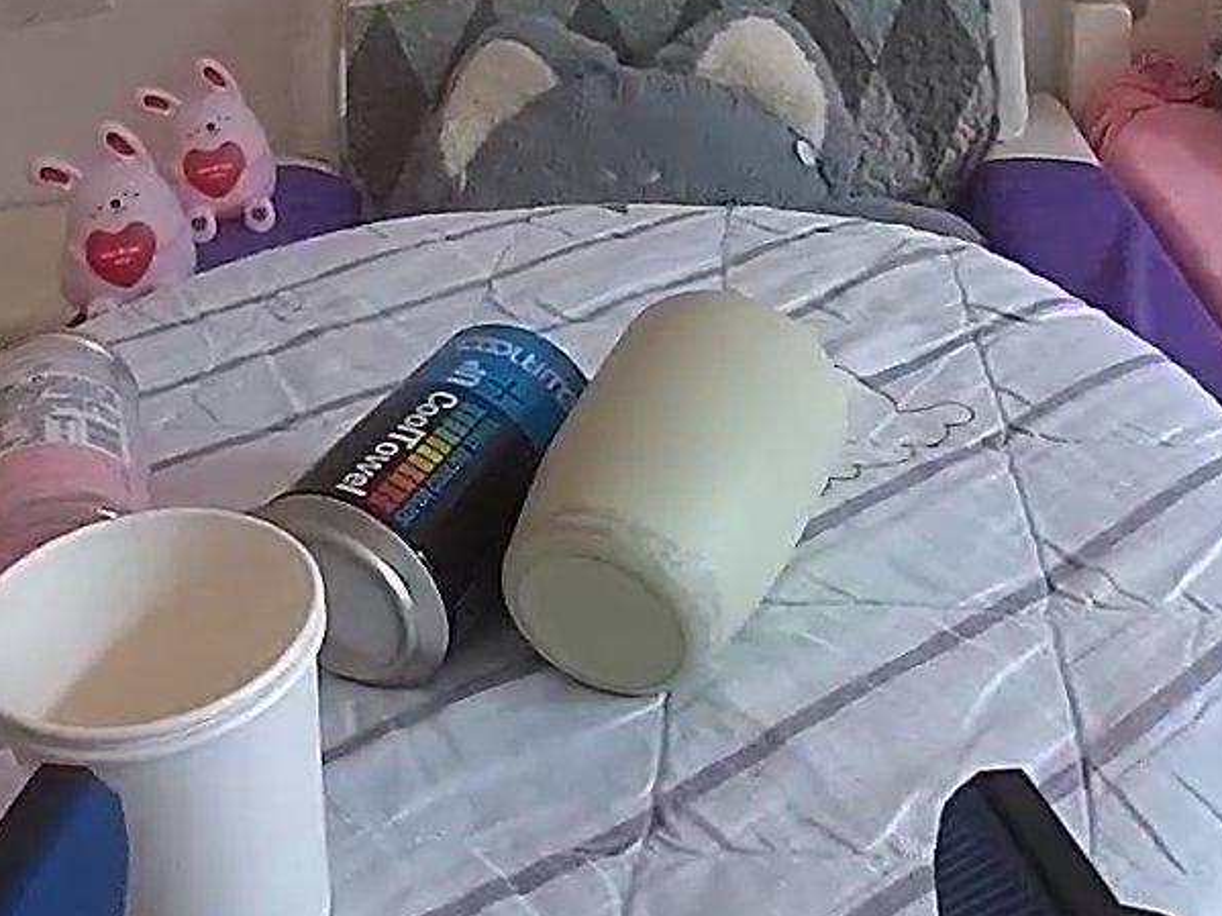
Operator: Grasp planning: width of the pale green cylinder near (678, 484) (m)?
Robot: about 0.069 m
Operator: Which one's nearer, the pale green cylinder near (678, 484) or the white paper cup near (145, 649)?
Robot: the white paper cup
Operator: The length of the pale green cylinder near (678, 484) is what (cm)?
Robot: about 12.1 cm
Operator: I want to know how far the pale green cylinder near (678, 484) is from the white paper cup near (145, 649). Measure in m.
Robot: about 0.139 m
